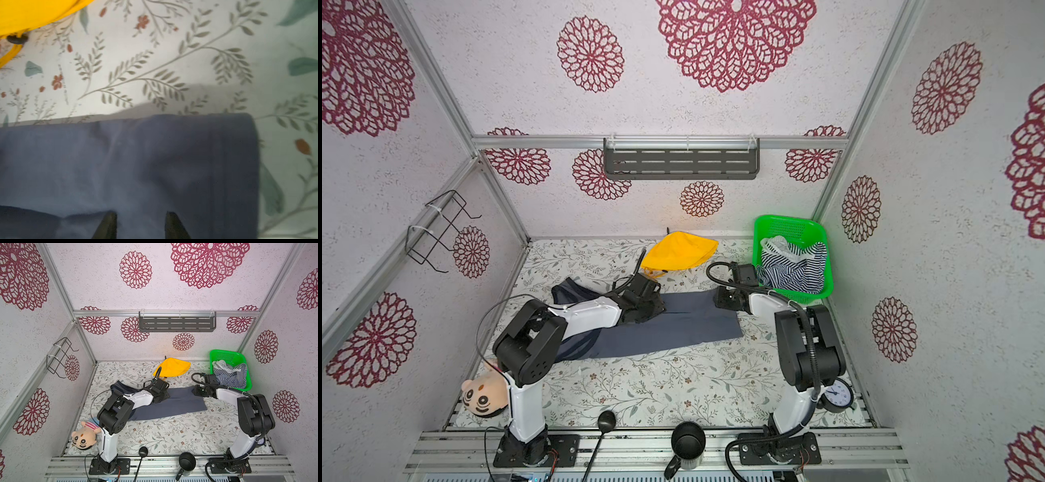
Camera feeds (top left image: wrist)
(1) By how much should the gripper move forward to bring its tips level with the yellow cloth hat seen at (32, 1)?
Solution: ~16.5 centimetres
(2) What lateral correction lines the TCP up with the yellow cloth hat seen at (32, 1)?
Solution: left by 12.4 centimetres
